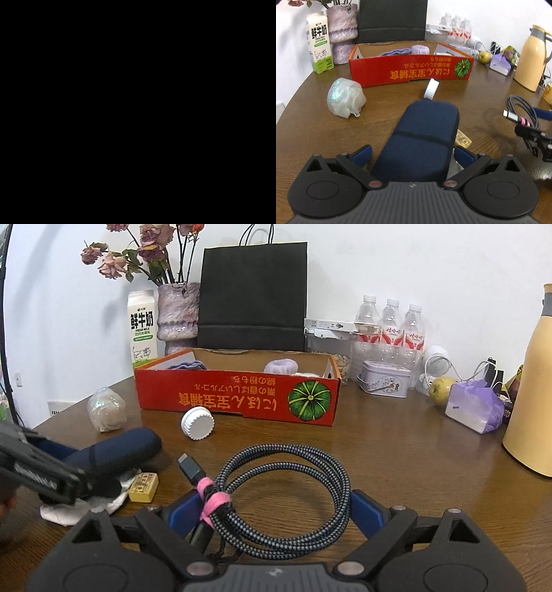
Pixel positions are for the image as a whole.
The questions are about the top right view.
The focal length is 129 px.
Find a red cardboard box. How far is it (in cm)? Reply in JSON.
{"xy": [410, 70], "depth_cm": 28.2}
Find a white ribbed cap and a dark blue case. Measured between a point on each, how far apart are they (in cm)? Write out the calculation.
White ribbed cap: pixel (431, 89), depth ≈ 22.8 cm
Dark blue case: pixel (422, 136), depth ≈ 13.6 cm
Offset in the image plane ≈ 7.3 cm
Depth offset = 22.8 − 13.6 = 9.2 cm
Total distance = √(offset in the image plane² + depth offset²) = √(7.3² + 9.2²) = 11.7 cm
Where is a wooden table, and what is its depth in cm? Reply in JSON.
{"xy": [310, 138], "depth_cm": 15.7}
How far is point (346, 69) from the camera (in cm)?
37.4
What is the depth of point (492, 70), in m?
0.492
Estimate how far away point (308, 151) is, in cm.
13.8
